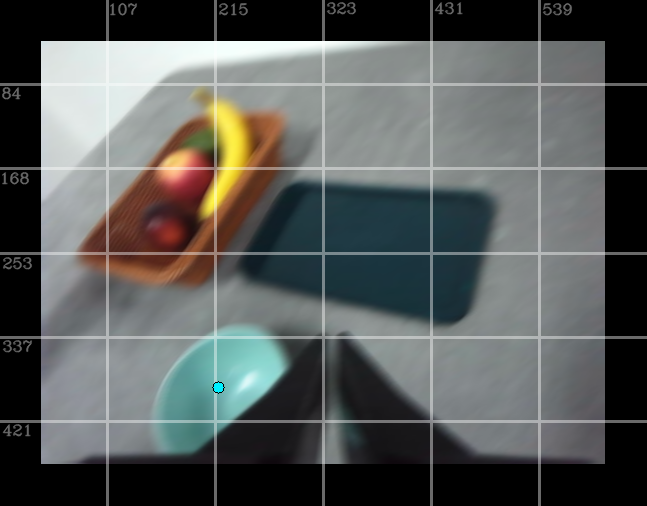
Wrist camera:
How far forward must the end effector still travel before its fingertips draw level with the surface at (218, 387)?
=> Around 19.9 centimeters.
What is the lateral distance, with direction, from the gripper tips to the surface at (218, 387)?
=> 10.5 centimeters to the left.
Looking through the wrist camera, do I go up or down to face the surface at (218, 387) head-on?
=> Down.
